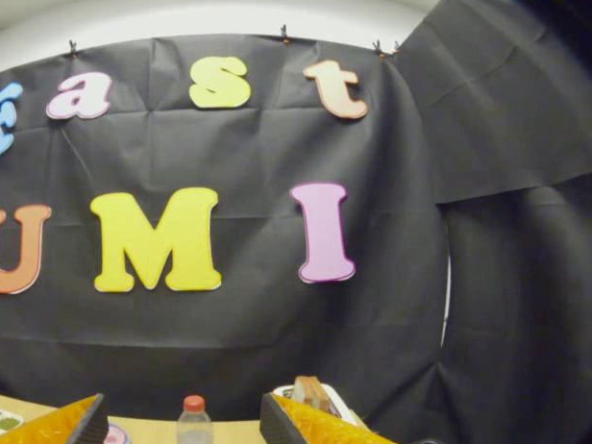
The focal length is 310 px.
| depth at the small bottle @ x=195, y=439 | 33.1 cm. |
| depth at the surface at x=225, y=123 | 85.2 cm. |
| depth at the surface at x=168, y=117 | 82.1 cm. |
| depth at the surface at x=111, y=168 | 74.4 cm. |
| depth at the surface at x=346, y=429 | 9.7 cm. |
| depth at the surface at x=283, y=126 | 89.4 cm. |
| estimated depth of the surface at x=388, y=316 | 85.2 cm. |
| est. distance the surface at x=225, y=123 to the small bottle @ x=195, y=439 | 87.5 cm. |
